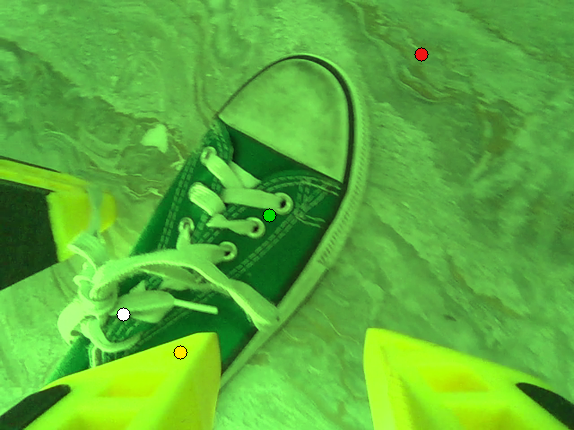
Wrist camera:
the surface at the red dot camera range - 195 mm.
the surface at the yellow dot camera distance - 80 mm.
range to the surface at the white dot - 140 mm.
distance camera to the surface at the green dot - 160 mm.
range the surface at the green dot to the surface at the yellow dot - 87 mm.
